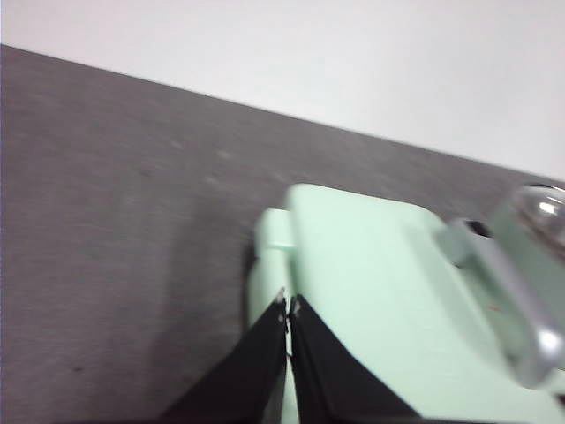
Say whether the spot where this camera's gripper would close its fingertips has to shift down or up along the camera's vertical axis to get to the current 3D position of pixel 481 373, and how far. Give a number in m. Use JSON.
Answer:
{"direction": "down", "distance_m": 0.071}

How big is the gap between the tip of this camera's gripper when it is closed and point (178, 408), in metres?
0.057

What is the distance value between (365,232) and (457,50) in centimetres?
51.8

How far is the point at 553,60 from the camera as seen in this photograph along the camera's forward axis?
0.734 metres

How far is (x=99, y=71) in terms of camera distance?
630 mm

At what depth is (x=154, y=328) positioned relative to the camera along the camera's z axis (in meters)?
0.309

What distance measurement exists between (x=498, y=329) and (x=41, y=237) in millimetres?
368

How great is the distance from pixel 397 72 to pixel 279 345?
701mm

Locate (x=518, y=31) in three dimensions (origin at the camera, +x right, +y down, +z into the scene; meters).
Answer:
(0.394, -0.311, 0.690)

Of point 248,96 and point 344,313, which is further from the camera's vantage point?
point 248,96

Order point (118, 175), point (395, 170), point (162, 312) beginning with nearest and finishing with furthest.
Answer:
point (162, 312), point (118, 175), point (395, 170)

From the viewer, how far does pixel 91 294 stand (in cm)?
31.5

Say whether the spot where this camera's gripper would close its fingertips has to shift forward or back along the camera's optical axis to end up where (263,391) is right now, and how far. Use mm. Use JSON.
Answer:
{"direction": "back", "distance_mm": 46}

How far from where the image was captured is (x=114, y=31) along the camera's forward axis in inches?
23.71

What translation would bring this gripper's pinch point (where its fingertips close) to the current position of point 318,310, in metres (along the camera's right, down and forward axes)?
(0.018, 0.034, 0.136)

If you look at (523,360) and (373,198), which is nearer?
(523,360)

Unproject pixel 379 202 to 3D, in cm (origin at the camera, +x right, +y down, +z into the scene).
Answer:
(8.7, -0.9, 38.6)

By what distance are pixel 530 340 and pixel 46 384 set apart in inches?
12.14

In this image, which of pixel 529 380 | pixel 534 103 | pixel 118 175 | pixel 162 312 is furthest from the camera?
pixel 534 103

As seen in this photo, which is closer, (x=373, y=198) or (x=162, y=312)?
(x=162, y=312)

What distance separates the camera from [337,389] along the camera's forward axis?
0.240 feet

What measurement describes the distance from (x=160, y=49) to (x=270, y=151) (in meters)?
0.240

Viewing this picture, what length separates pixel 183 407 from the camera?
7.0 centimetres

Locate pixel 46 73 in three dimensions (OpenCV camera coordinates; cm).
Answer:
(-34.3, -19.6, 56.9)

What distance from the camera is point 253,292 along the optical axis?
313 millimetres

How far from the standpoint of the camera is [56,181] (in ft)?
1.317

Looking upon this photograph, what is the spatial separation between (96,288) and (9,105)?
1.002ft
